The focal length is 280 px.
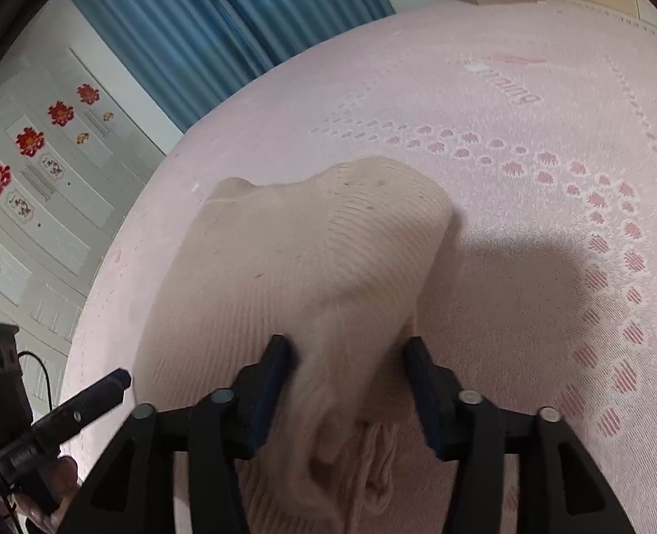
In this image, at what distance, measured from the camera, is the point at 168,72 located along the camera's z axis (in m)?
1.556

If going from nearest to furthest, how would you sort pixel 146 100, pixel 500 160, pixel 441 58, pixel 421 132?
pixel 500 160 → pixel 421 132 → pixel 441 58 → pixel 146 100

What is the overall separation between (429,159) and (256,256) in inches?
6.20

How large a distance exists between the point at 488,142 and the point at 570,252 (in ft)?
0.400

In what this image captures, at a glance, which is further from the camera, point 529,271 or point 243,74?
point 243,74

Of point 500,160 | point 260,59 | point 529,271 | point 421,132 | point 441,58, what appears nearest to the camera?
point 529,271

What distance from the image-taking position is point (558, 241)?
0.122 metres

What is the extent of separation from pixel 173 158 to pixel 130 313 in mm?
862

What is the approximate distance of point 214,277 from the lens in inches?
6.61

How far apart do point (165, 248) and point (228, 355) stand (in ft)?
1.127

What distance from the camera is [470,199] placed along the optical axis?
170 millimetres

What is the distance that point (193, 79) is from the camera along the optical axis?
1.640 metres

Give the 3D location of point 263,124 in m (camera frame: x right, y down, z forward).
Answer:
(-0.131, -0.279, 0.501)

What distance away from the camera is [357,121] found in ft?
1.020

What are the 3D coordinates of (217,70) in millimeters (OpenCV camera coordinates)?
(-841, -1445, 1613)

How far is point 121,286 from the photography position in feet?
1.532

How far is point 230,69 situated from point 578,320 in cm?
228.0

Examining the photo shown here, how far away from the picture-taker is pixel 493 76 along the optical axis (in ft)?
0.815

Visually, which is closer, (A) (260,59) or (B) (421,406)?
(B) (421,406)

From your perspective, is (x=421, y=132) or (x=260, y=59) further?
(x=260, y=59)

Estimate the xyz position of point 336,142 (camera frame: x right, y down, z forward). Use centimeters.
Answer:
(0.7, -14.1, 30.0)

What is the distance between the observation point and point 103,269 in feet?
2.364

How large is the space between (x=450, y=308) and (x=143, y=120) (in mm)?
2798
